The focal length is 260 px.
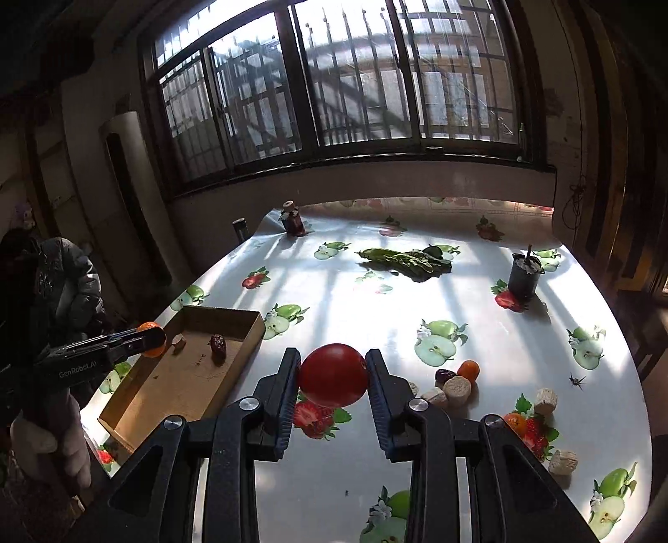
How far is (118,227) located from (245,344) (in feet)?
6.444

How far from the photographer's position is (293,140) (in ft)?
4.548

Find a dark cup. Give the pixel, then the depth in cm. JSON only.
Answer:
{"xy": [524, 277], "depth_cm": 34.5}

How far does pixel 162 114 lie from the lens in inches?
55.96

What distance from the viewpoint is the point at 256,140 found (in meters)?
1.455

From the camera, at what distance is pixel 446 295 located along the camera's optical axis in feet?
1.364

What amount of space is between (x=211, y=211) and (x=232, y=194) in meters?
0.275

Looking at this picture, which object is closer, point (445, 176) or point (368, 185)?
point (445, 176)

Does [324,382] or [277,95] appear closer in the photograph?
[324,382]

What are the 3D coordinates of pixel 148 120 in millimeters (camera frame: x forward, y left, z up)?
(1362, 1501, 1388)

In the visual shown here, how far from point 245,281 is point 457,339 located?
18.30 inches

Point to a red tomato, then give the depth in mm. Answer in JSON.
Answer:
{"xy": [334, 375], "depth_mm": 101}

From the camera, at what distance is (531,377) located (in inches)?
9.70

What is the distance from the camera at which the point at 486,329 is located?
334 millimetres

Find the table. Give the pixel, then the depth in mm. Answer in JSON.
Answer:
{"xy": [348, 473], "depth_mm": 216}

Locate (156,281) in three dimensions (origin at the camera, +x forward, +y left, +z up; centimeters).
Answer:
(187.8, 152.3, 6.2)

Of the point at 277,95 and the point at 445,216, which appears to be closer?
the point at 445,216

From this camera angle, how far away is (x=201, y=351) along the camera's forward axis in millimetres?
403

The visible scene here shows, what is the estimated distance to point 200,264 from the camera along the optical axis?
209.1 centimetres

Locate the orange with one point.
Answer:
[154,351]

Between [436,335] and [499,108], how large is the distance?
1.336 meters

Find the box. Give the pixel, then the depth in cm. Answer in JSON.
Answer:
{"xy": [187, 375], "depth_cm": 35.8}
